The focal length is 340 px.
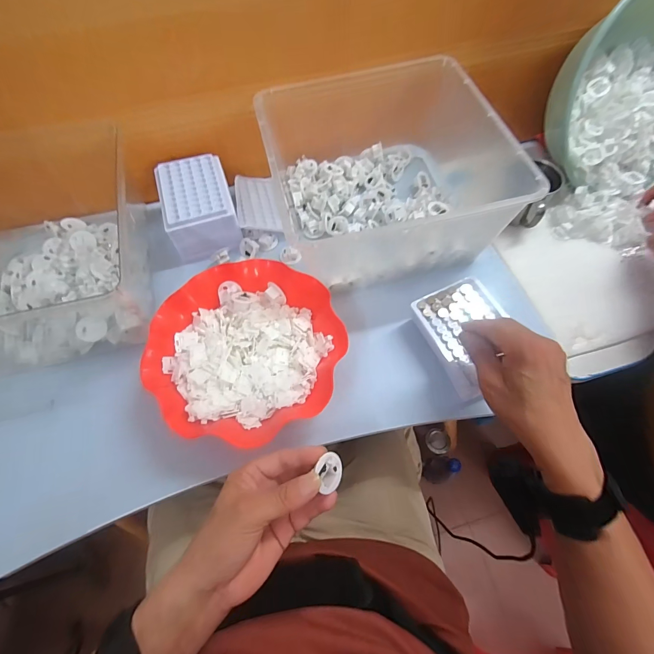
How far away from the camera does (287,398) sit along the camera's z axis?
38.2 cm

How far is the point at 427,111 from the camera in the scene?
0.560m

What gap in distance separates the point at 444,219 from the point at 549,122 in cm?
31.8

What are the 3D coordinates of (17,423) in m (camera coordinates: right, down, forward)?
(-0.364, 0.113, 0.404)

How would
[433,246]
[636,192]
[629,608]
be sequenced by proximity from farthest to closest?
[636,192]
[433,246]
[629,608]

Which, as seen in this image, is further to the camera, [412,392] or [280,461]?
[412,392]

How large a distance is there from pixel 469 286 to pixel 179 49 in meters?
0.500

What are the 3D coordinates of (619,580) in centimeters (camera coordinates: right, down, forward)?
(23.2, 20.1, 27.3)

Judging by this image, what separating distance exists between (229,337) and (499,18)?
61.3 centimetres

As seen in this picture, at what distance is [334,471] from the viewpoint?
304 mm

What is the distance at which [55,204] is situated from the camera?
1.909 ft

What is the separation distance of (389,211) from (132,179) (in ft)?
1.290

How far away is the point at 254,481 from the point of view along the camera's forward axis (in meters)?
0.301

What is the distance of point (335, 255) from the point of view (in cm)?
49.7

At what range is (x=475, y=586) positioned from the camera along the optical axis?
901mm

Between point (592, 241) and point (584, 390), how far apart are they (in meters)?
0.329

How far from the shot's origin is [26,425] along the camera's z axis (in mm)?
406

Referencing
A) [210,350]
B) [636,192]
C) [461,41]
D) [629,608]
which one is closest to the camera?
[629,608]

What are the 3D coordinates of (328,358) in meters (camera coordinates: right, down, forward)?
(0.002, 0.038, 0.410)

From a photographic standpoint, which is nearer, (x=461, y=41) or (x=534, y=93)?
(x=461, y=41)

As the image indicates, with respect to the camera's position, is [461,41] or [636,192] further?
[636,192]

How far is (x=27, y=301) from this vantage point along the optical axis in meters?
0.427

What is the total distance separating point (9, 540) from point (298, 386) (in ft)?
1.146
